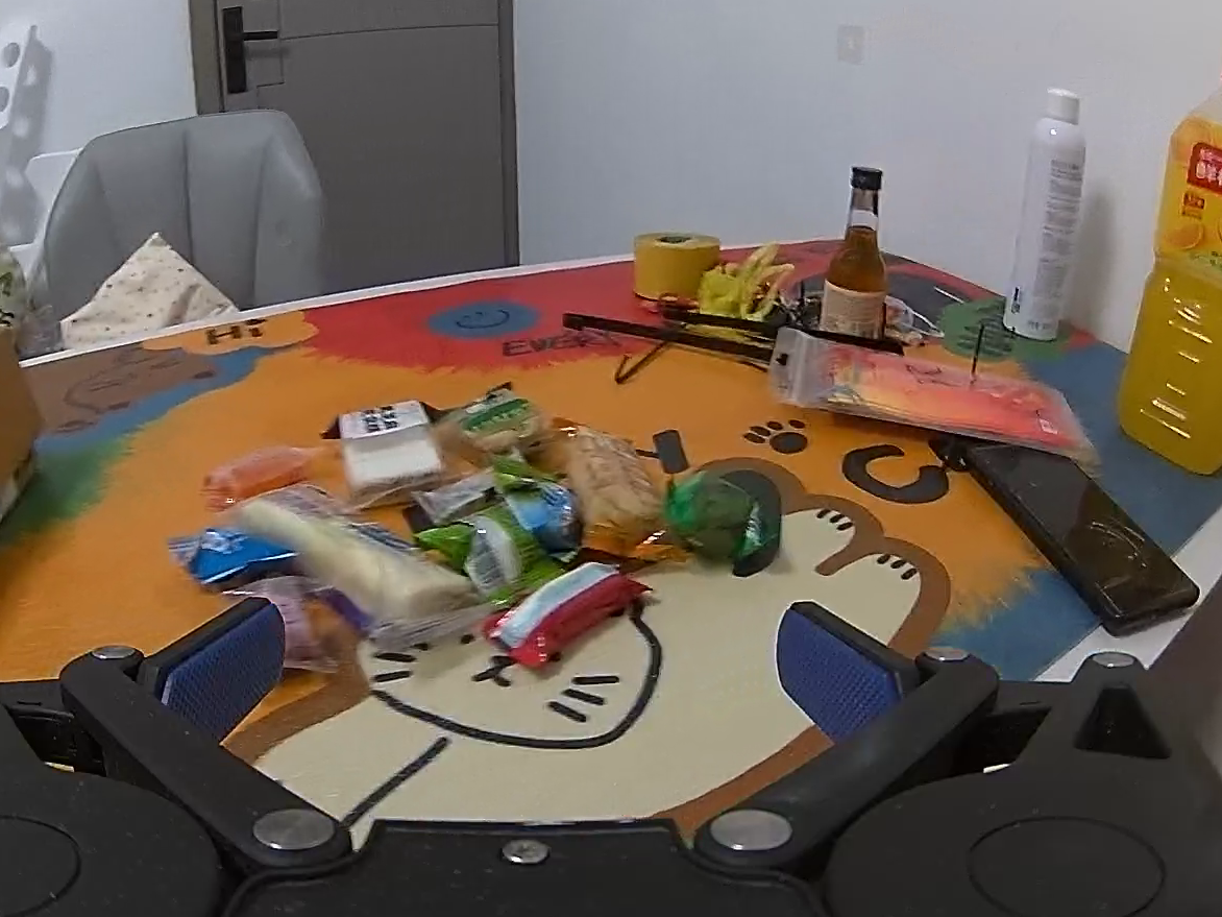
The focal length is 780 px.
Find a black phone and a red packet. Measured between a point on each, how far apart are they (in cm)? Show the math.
Black phone: at (1075, 533), depth ≈ 34.3 cm
Red packet: at (564, 612), depth ≈ 31.3 cm
Difference across the image ≈ 28.2 cm
Depth difference = 34.3 - 31.3 = 3.0 cm
Distance = sqrt(difference across the image^2 + depth difference^2) = sqrt(28.2^2 + 3.0^2) = 28.4 cm
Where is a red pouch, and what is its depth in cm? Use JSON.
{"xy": [939, 386], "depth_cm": 48.3}
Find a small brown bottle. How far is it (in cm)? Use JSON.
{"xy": [858, 262], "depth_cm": 56.7}
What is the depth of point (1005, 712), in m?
0.075
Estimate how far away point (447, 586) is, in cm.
31.5
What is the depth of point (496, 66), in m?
2.063
